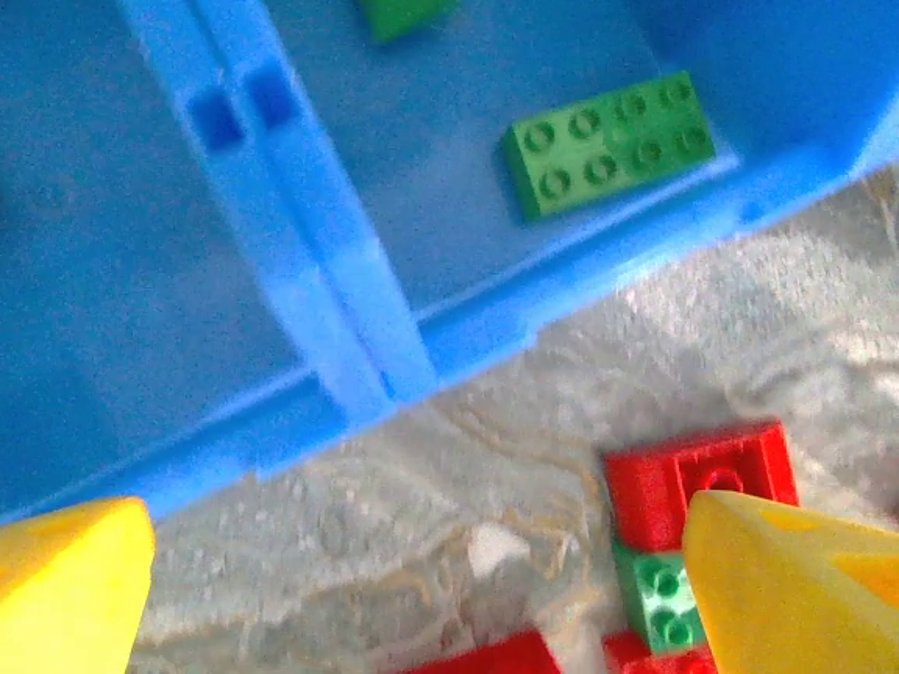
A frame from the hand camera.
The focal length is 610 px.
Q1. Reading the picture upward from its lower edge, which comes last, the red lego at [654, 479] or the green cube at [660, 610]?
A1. The red lego

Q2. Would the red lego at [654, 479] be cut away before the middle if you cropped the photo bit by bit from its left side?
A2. No

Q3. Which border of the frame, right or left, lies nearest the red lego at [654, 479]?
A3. Right

